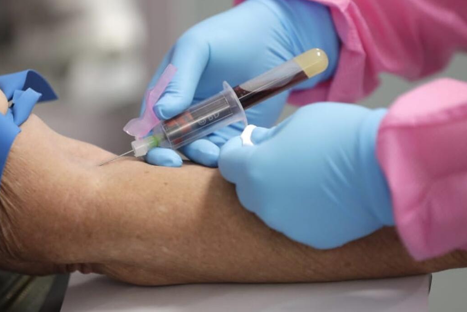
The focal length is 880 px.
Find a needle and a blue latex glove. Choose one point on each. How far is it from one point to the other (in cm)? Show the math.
Needle: pixel (115, 158), depth ≈ 46.0 cm
Blue latex glove: pixel (241, 61), depth ≈ 50.5 cm
Offset across the image ≈ 8.8 cm
Depth offset = 50.5 − 46.0 = 4.5 cm
Straight-line distance = √(offset across the image² + depth offset²) = √(8.8² + 4.5²) = 9.9 cm
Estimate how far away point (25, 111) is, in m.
0.44
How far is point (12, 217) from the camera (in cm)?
42.4
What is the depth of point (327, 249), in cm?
39.9
